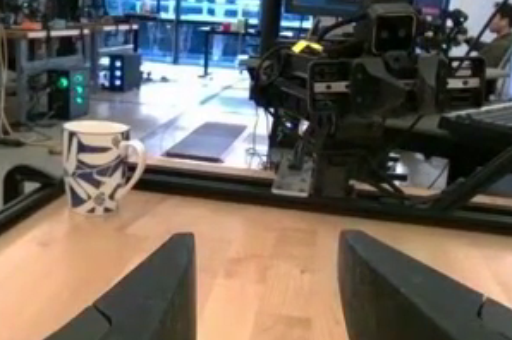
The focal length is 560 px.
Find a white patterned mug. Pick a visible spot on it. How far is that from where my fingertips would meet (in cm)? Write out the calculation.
Where the fingertips would meet: at (264, 248), depth ≈ 11.0 cm
White patterned mug: at (98, 145), depth ≈ 65.8 cm
Forward = object depth − fingertip depth = 65.8 − 11.0 = 54.8 cm
Right of the fingertips ≈ -14.4 cm
Down from the fingertips ≈ -2.7 cm
Straight-line distance = √(forward² + right² + down²) = √(54.8² + (-14.4)² + (-2.7)²) = 56.7 cm
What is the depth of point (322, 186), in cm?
76.3
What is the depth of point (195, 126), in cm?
415.6
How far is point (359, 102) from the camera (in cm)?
58.2
